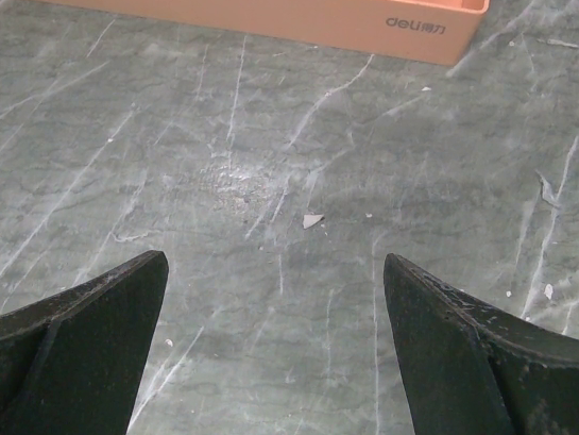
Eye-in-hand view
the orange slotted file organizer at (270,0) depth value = 22.5 cm.
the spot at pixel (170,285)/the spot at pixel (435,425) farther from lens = The spot at pixel (170,285).
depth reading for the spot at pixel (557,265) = 20.9 cm.
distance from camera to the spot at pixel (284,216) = 22.1 cm.
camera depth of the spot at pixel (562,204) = 21.7 cm.
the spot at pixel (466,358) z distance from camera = 8.8 cm.
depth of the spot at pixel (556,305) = 20.3 cm.
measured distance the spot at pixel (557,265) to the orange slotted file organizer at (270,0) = 20.5 cm.
